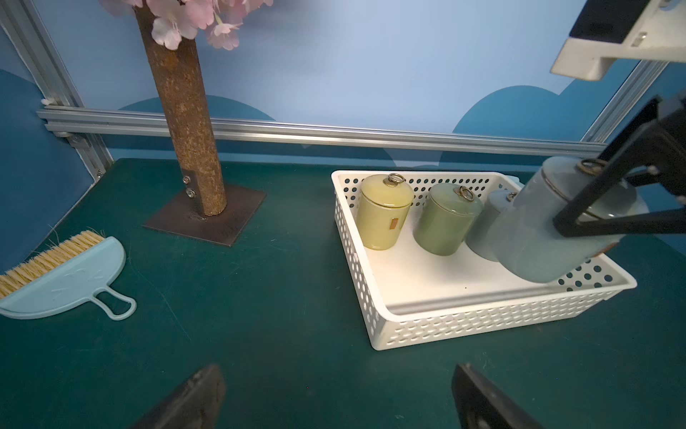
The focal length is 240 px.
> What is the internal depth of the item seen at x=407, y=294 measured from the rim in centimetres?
~8.0 cm
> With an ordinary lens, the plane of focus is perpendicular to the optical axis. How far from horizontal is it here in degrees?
~52 deg
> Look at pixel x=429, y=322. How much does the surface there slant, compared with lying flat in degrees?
~86 deg
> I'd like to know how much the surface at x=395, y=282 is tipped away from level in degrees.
~1 deg
